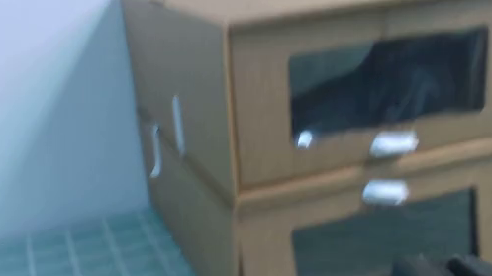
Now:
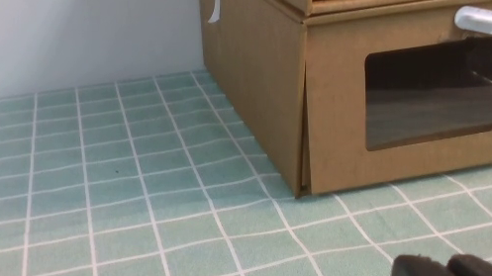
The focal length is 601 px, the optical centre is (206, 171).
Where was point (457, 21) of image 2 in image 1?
[364, 198]
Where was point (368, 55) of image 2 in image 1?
[293, 230]
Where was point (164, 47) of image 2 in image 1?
[112, 190]
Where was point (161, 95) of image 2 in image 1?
[111, 240]
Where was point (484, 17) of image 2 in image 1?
[387, 193]
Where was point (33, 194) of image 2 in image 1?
out of view
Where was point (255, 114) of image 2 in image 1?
[199, 266]
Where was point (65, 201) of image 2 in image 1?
out of view
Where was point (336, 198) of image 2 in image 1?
out of view
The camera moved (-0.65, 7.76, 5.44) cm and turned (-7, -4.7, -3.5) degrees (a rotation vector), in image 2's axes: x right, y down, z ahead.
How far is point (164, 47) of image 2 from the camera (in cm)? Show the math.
Same point in image 1: (112, 190)
Lens distortion: small
Corrected for the turn = (112, 190) rotated by (7, 4.7, 3.5) degrees = (163, 112)
Disparity in y = 112 - 47 = 65 px
Pixels from centre = 112 - 171 = -59 px
Depth = (focal length * move down - pixels from centre * move ahead) / disparity = (601 * 7.76 - (-59) * 5.44) / 65 = (4663.76 - (-320.96)) / 65 = 4984.72 / 65 = 76.7 cm
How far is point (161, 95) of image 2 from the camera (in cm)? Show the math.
Same point in image 1: (111, 240)
Lens distortion: small
Corrected for the turn = (111, 240) rotated by (7, 4.7, 3.5) degrees = (160, 162)
Disparity in y = 162 - 95 = 67 px
Pixels from centre = 162 - 171 = -9 px
Depth = (focal length * move down - pixels from centre * move ahead) / disparity = (601 * 7.76 - (-9) * 5.44) / 67 = (4663.76 - (-48.96)) / 67 = 4712.72 / 67 = 70.3 cm
